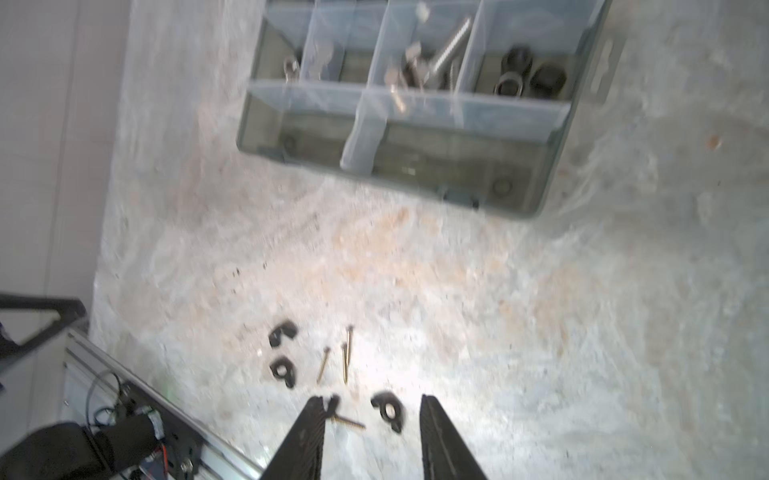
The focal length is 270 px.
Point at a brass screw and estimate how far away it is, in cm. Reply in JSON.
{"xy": [327, 349], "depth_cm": 30.2}
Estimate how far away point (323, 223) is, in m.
0.307
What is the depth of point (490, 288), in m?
0.236
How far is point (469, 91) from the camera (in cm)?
22.2
